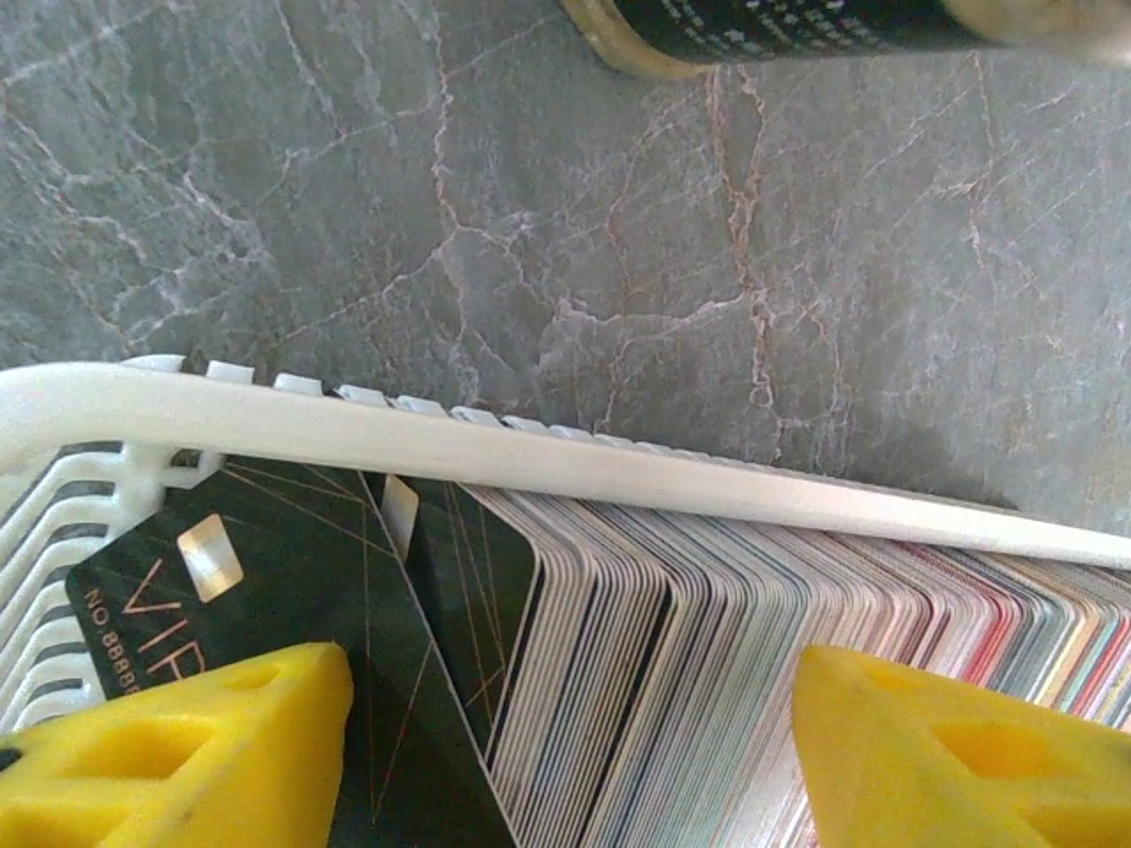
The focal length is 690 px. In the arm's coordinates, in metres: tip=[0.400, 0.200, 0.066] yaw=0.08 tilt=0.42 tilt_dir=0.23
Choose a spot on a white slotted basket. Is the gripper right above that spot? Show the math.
White slotted basket: at (99, 433)
Spot straight below the gripper: (575, 678)
Error right in the image ≈ -0.047 m
Error up in the image ≈ 0.042 m
Image right, in the arm's axes = (cos(yaw), sin(yaw)) = (cos(0.08), sin(0.08)) = (0.997, 0.080)
Image up, in the arm's axes = (-sin(yaw), cos(yaw)) = (-0.080, 0.997)
Move = error right × image right + error up × image up = -0.047 × (0.997, 0.080) + 0.042 × (-0.080, 0.997) = (-0.050, 0.038) m
Target = tip + move = (0.400, 0.200) + (-0.050, 0.038) = (0.350, 0.238) m
Length of the move = √((-0.050)² + 0.038²) = 0.063 m
Lined up (within 0.02 m)? 0.063 ≥ 0.02, so no
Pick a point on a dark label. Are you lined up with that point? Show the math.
Dark label: at (693, 30)
Spot straight below the gripper: (575, 678)
Error right in the image ≈ 0.023 m
Error up in the image ≈ 0.079 m
Image right, in the arm's axes = (cos(yaw), sin(yaw)) = (cos(0.08), sin(0.08)) = (0.997, 0.080)
Image up, in the arm's axes = (-sin(yaw), cos(yaw)) = (-0.080, 0.997)
Move = error right × image right + error up × image up = 0.023 × (0.997, 0.080) + 0.079 × (-0.080, 0.997) = (0.017, 0.081) m
Target = tip + move = (0.400, 0.200) + (0.017, 0.081) = (0.417, 0.281) m
Length of the move = √(0.017² + 0.081²) = 0.083 m
Lined up (within 0.02 m)? 0.083 ≥ 0.02, so no
